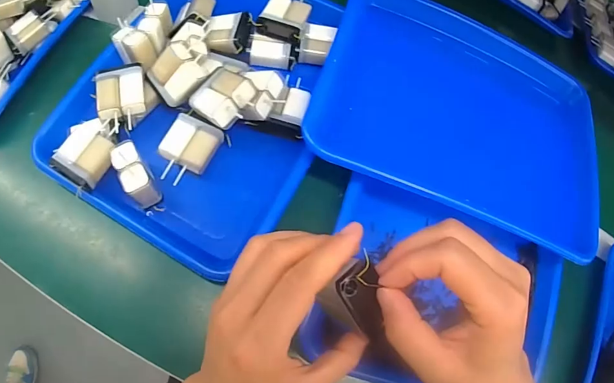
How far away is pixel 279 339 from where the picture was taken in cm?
17.6

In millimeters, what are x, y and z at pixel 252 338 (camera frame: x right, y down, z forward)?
(-24, 68, 172)

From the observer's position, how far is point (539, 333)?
1.091 feet

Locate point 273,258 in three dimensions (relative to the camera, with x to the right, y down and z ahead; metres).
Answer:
(-0.017, 0.034, 0.196)

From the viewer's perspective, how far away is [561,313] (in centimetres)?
33.8

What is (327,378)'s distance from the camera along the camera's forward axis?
0.204 m

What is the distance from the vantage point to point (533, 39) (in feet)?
1.997

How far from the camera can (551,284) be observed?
1.147ft

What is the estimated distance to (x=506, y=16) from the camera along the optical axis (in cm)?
61.7

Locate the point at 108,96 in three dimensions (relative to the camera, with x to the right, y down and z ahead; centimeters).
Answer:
(-17.9, -8.8, 32.3)

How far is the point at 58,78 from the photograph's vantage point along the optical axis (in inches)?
15.69

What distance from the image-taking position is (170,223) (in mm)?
339
